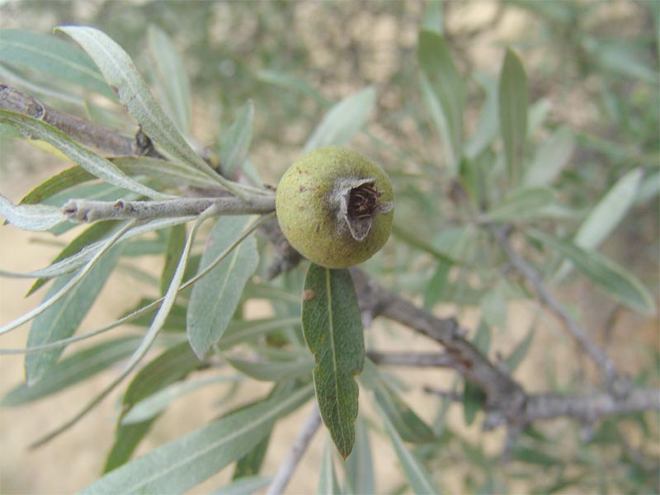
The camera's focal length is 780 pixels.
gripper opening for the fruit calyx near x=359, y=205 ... 0.01 metres
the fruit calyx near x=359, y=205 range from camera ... 0.16 metres
